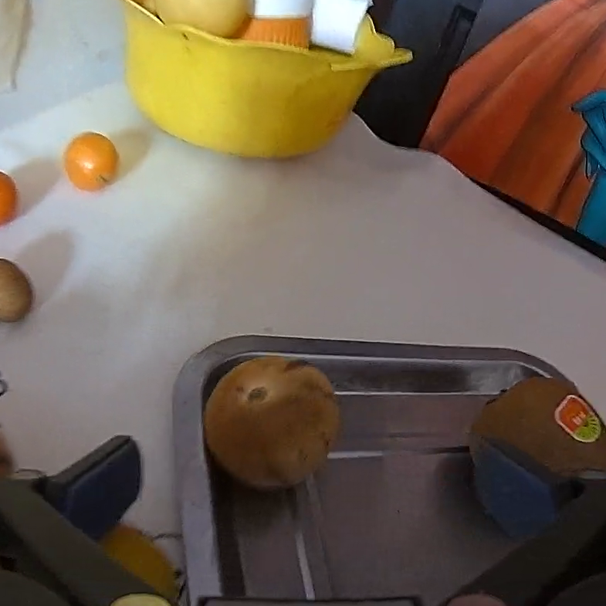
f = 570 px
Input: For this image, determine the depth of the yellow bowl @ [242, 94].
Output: approximately 33.2 cm
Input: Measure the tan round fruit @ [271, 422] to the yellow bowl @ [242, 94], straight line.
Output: approximately 22.2 cm
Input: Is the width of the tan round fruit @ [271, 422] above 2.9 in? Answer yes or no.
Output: no
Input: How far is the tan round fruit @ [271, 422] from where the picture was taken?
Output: approximately 18.9 cm
